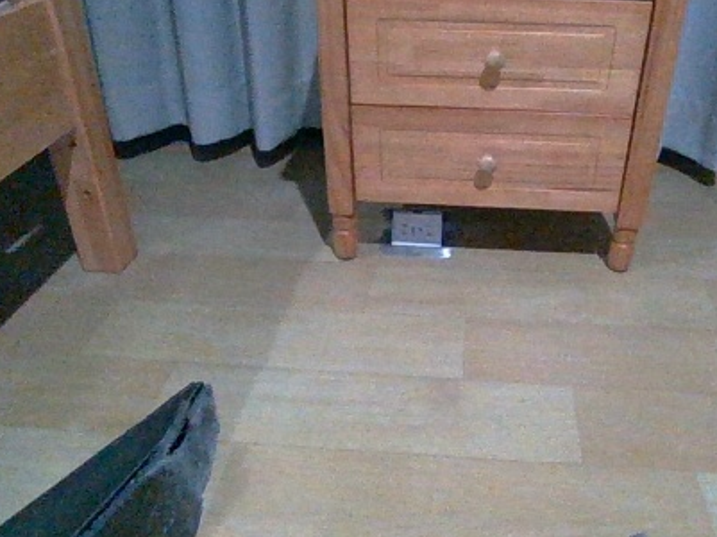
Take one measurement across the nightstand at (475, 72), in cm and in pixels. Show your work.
Real size ≈ 43.5 cm
Endpoints: (320, 66), (672, 80)
Apparent size = √((672 - 320)² + (80 - 66)²) = 352 px
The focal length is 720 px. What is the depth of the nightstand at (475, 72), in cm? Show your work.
Depth = focal length · real size / apparent size = 720 · 43.5 / 352 = 89.0 cm
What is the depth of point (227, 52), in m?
1.214
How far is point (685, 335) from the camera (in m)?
0.948
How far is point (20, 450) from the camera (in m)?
0.766
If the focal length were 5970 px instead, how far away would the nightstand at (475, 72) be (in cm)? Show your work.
Depth = focal length · real size / apparent size = 5970 · 43.5 / 352 = 737.8 cm
